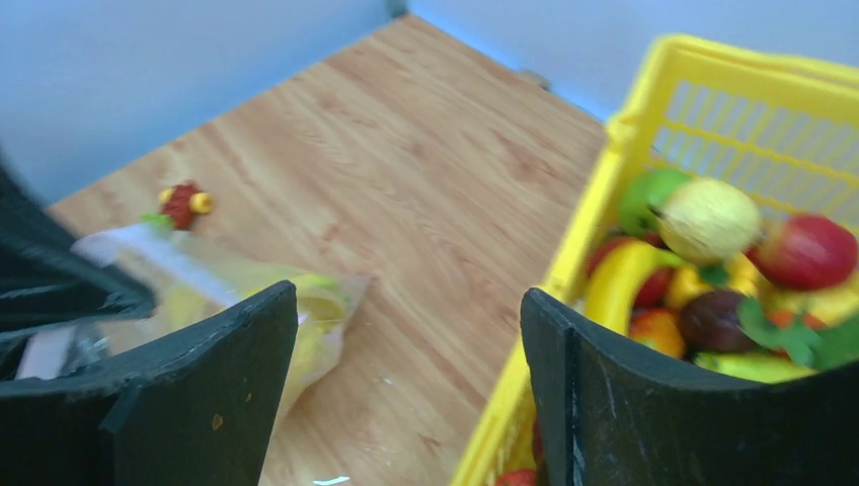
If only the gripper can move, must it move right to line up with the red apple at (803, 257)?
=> yes
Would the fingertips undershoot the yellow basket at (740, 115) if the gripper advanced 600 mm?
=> no
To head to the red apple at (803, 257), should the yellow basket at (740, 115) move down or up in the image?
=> down
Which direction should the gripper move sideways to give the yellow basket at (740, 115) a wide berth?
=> left
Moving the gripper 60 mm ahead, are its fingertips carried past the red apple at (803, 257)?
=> no
